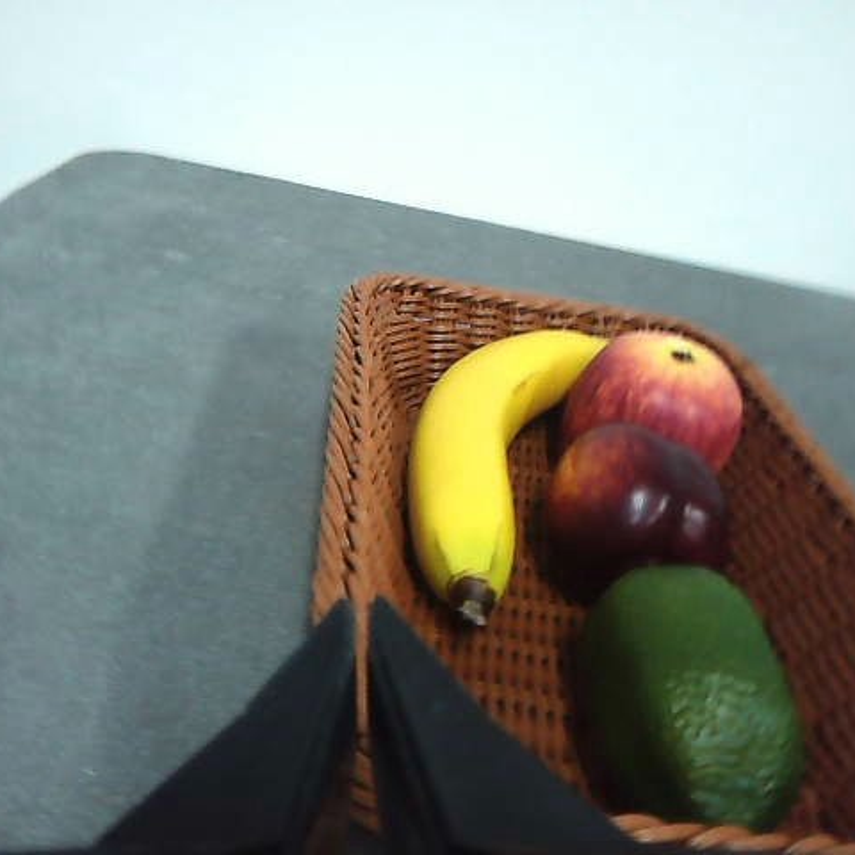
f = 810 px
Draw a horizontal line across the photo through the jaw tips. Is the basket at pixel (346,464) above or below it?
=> Above.
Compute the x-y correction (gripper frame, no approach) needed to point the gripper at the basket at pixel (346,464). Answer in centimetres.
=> Left: 0.6 cm; down: 2.9 cm.
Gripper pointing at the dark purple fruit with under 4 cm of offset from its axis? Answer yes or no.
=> No.
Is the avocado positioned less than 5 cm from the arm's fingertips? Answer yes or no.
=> No.
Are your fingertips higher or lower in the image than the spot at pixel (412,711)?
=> Higher.
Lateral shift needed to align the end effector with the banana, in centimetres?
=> Right: 3.9 cm.
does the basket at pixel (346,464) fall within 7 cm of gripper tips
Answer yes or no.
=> No.
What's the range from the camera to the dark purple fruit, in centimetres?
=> 27.2 cm.
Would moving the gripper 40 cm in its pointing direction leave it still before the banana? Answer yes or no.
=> No.
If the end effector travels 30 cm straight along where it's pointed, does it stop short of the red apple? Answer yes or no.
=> No.
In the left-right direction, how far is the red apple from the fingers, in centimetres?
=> Right: 11.3 cm.
